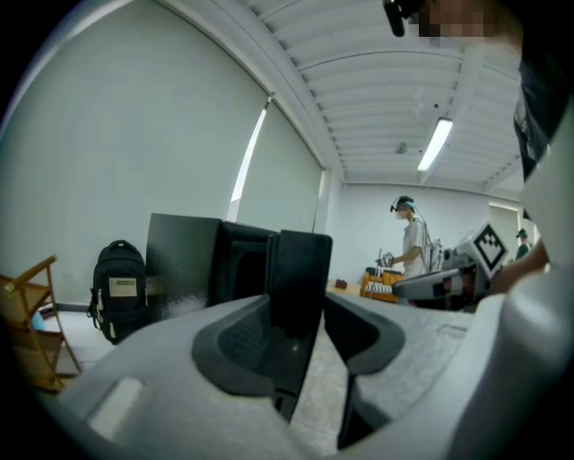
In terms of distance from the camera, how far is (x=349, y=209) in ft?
9.815

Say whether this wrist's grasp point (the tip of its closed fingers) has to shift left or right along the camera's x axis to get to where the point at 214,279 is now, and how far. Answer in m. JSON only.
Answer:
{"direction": "left", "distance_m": 0.081}

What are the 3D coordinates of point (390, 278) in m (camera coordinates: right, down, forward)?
(1.938, 0.955, 2.188)

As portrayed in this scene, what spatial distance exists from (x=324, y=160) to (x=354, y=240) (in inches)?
71.21

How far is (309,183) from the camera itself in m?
2.049

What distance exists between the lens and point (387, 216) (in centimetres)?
260.6

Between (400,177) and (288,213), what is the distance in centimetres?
269.1

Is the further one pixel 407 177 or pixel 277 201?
pixel 407 177

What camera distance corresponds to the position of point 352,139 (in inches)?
73.37

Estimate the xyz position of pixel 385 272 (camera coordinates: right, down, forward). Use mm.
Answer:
(1902, 881, 2326)

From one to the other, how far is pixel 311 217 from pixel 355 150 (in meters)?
1.481

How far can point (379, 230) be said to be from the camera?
104.17 inches

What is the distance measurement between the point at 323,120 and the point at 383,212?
2243mm

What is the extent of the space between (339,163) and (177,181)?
2718mm

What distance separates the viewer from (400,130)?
1.364 m

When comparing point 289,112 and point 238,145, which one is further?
point 289,112

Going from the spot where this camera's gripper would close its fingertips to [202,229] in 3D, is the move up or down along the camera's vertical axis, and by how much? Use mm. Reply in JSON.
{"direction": "up", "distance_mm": 53}

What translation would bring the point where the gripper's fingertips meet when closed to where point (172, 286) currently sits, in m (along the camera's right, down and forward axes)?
(-0.180, 0.030, 0.042)

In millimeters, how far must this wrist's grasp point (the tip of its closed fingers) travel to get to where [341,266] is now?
3100

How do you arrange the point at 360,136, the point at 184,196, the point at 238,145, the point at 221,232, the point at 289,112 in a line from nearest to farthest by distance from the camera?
the point at 221,232, the point at 184,196, the point at 238,145, the point at 289,112, the point at 360,136

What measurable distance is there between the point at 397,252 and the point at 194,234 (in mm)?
3351

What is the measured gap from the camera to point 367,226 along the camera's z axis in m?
2.773

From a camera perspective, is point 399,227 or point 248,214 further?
point 399,227

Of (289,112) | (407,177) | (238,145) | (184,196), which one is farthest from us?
(407,177)

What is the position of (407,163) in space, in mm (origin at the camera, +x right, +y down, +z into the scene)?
(2251, -1247, 1970)

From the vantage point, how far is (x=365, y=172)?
8.787ft

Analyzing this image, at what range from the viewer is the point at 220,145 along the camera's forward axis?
32.39 inches
